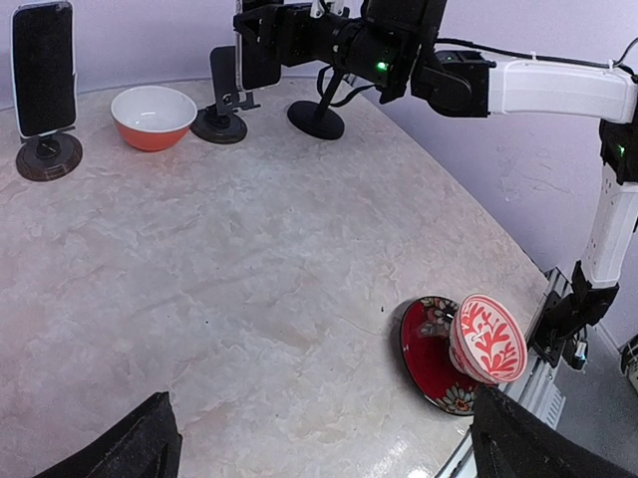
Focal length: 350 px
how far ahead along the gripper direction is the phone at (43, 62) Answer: Around 0.250 m forward.
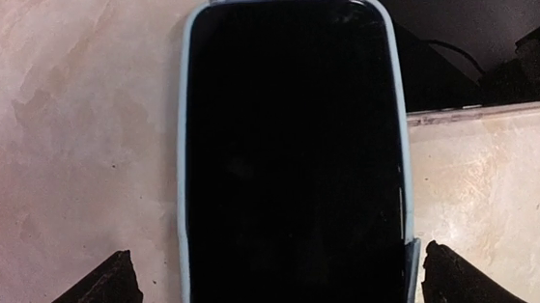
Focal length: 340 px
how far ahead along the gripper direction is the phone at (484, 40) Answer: Around 0.068 m forward.
